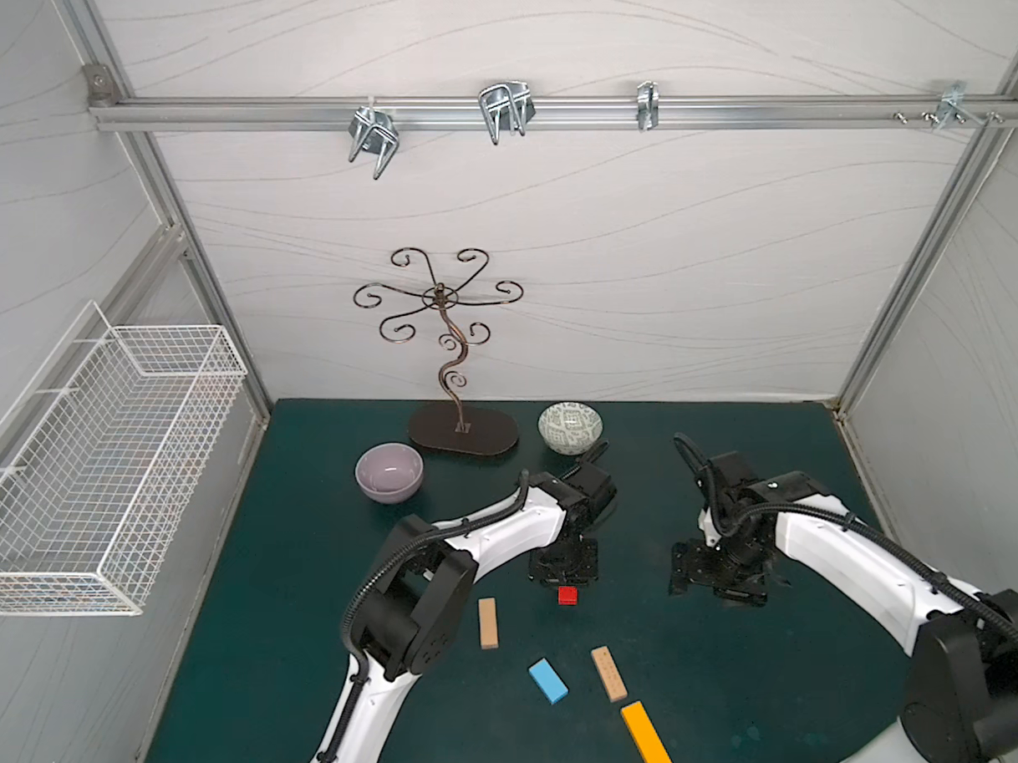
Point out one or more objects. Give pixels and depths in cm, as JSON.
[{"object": "right natural wood block", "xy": [615, 689], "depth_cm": 86.4}, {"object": "yellow block", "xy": [656, 760], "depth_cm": 80.8}, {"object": "blue block", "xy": [550, 683], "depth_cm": 87.2}, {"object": "patterned white green bowl", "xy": [568, 428], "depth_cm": 118.9}, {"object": "brown metal jewelry stand", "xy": [486, 431], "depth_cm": 117.9}, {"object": "purple bowl", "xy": [389, 471], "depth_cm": 109.1}]
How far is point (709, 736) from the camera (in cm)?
83.2
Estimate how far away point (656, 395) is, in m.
1.248
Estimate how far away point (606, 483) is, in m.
0.837
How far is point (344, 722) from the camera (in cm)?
61.1
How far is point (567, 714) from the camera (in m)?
0.857
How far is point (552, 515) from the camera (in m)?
0.701
